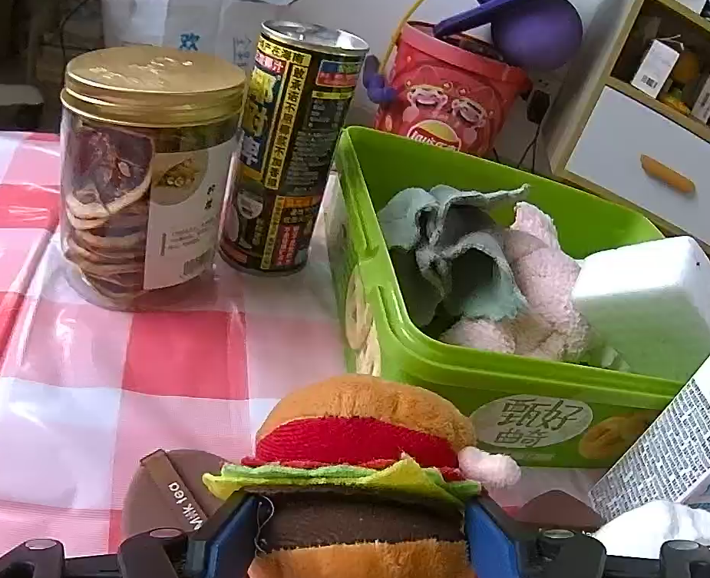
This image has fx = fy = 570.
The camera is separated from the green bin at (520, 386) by 0.20 meters.
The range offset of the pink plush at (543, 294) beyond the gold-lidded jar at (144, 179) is 0.06 meters.
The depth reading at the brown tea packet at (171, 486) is 0.18 meters.
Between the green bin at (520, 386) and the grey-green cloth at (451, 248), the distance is 0.09 meters.
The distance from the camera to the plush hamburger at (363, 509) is 0.12 meters.
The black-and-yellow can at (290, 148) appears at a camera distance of 0.27 meters.
